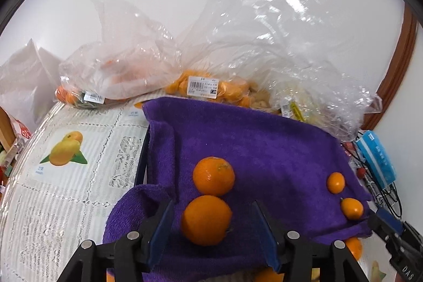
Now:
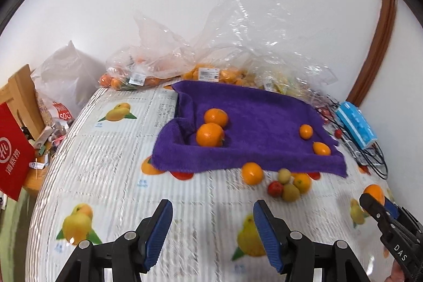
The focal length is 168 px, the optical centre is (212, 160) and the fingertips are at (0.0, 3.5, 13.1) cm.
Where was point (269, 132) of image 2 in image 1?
[290, 186]
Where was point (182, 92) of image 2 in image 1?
[155, 120]
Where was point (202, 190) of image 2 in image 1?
out of view
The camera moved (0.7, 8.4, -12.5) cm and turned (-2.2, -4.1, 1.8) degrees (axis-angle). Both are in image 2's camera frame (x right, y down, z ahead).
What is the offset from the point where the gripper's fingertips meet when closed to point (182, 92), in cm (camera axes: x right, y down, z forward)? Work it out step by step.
In image 1: (155, 120)
Lens distortion: too large to triangulate
Estimated depth ≈ 31.6 cm
Right of the camera ≈ -6.2 cm
Down from the camera ≈ -13.9 cm
Offset = (right, down, depth) - fingertips = (-6.2, -13.9, 31.6) - (0.0, 3.5, 13.1) = (-6.2, -17.4, 18.5) cm
Between the fingers? no
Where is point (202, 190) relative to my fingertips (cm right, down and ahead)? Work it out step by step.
In image 1: out of view, so can't triangulate
Estimated depth ≈ 22.9 cm
Right of the camera = (x - centre x) * depth / focal length = (202 - 212) * 22.9 / 168 = -1.4 cm
Down from the camera = (y - centre y) * depth / focal length = (190 - 160) * 22.9 / 168 = 4.1 cm
Offset = (right, down, depth) - fingertips = (-1.4, 4.1, 22.9) - (0.0, 3.5, 13.1) = (-1.4, 0.6, 9.8) cm
Between the fingers? no
